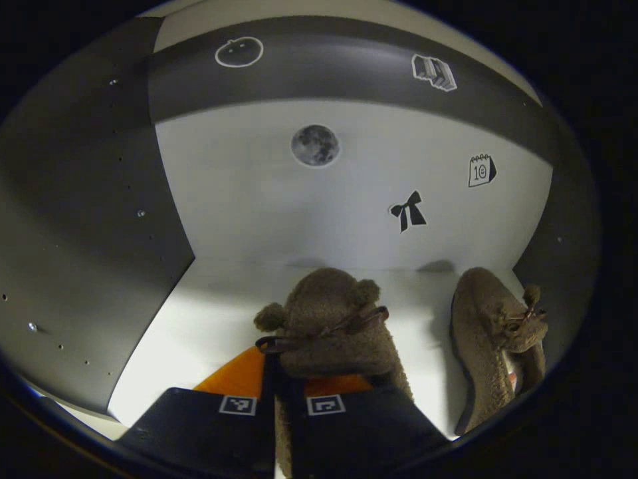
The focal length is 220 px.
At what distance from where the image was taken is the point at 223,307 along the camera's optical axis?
191 mm

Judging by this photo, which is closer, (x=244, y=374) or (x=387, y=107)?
(x=244, y=374)

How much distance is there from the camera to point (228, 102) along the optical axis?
125mm

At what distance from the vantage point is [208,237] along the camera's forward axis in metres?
0.22

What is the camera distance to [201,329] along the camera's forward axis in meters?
0.16

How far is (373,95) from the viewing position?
0.12m

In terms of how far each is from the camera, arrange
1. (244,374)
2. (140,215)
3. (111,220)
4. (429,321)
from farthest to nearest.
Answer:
(429,321) > (140,215) > (111,220) > (244,374)

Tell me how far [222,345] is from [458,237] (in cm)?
27.4

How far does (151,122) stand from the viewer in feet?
0.42

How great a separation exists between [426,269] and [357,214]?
12.9cm

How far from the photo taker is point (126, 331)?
0.380 feet

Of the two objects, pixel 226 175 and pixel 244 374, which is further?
pixel 226 175

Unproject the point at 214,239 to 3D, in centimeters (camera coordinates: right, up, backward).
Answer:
(-11.8, 0.0, -22.2)

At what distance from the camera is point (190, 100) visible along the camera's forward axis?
0.12 m

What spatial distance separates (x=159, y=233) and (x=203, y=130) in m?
0.13

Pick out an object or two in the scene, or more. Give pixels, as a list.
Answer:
- brown fuzzy shoe (332, 322)

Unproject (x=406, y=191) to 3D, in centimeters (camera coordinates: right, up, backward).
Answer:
(8.1, 4.9, -17.8)

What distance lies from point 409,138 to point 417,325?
0.633 ft
